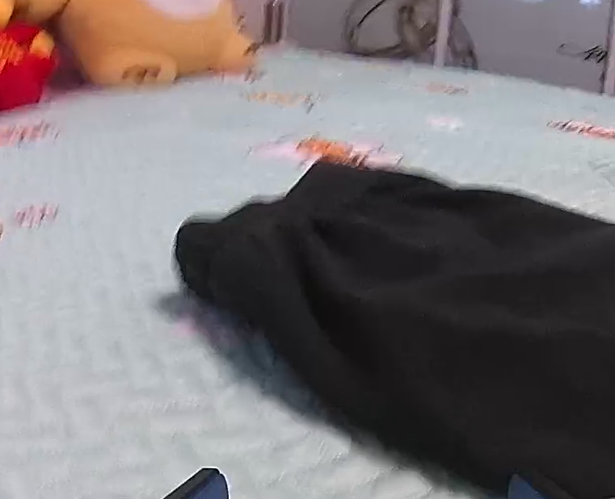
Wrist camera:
**Question:** How far from the camera would you say the spot at (481,63) is in cm?
**Answer:** 223.8

**Question:** please estimate depth for the spot at (119,465)
I need it in cm.
**Answer:** 19.2

**Question:** Is the spot at (202,35) or the spot at (417,25) the nearer one?
**Answer:** spot at (202,35)

